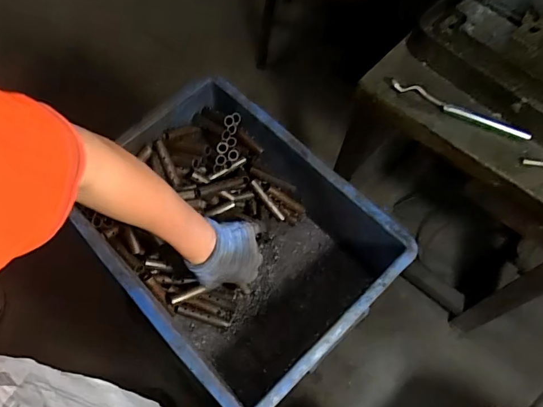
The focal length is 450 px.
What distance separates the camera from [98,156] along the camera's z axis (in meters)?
0.350

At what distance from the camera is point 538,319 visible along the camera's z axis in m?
1.310

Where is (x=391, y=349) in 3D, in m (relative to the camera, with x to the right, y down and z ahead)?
(0.319, 0.393, 1.216)

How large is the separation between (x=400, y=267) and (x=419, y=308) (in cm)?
80.9

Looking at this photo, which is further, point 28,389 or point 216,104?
point 216,104

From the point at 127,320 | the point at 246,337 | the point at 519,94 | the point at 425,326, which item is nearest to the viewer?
the point at 246,337

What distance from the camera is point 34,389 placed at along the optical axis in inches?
13.64

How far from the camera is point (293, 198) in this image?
0.705 m

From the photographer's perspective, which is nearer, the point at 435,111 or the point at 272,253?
the point at 272,253

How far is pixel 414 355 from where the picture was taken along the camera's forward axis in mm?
1224

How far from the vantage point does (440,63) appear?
847 mm

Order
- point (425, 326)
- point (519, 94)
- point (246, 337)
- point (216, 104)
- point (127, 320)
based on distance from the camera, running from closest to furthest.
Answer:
point (246, 337) < point (216, 104) < point (519, 94) < point (127, 320) < point (425, 326)

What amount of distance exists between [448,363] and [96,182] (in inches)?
45.71

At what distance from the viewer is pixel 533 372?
4.065ft

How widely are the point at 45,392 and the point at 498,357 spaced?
122.6 centimetres

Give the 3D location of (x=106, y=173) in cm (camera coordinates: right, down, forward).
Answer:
(-13.8, -2.4, 36.2)

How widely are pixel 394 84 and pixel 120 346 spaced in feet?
2.882

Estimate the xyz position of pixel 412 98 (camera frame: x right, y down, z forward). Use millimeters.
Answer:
(249, -186, 834)

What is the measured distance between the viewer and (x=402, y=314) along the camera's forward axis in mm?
1261

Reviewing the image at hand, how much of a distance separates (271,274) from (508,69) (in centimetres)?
53.4

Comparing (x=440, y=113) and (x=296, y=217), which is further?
(x=440, y=113)

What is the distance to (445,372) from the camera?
1.219 meters

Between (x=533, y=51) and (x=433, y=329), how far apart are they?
766 mm
